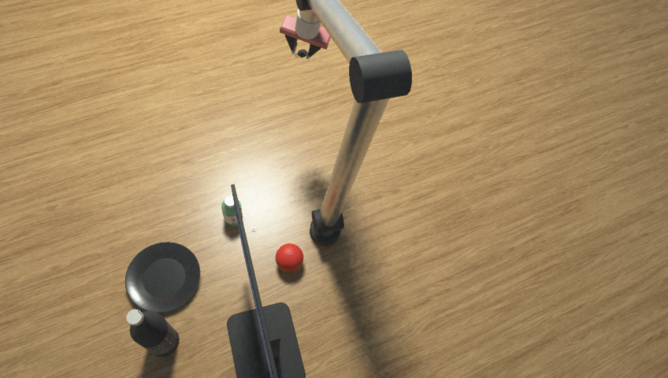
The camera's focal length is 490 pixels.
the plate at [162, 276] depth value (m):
1.33
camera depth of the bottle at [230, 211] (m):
1.35
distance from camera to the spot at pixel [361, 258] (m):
1.42
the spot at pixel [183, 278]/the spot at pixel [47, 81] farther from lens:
spot at pixel [47, 81]
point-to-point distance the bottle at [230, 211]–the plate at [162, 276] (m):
0.26
